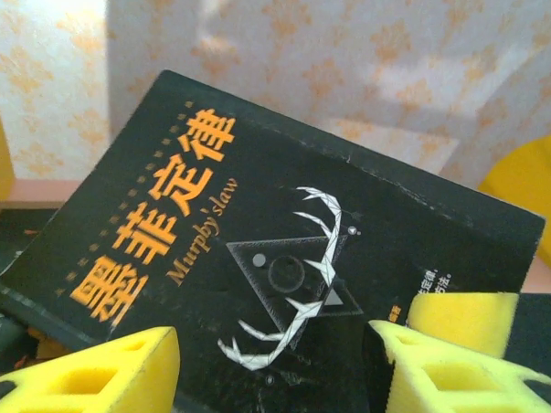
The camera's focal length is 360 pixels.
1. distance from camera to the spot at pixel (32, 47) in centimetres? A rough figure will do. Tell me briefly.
Along the camera's viewing axis, the spot at pixel (32, 47) is 39 centimetres out.
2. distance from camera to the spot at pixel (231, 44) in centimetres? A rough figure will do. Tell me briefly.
Along the camera's viewing axis, the spot at pixel (231, 44) is 43 centimetres out.
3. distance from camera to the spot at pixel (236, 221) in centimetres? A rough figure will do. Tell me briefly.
Along the camera's viewing axis, the spot at pixel (236, 221) is 17 centimetres out.
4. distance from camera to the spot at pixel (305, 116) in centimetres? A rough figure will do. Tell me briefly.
Along the camera's viewing axis, the spot at pixel (305, 116) is 51 centimetres out.
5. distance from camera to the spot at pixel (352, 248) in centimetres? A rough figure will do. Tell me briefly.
Along the camera's viewing axis, the spot at pixel (352, 248) is 16 centimetres out.
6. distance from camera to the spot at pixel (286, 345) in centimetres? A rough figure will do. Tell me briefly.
Along the camera's viewing axis, the spot at pixel (286, 345) is 15 centimetres out.
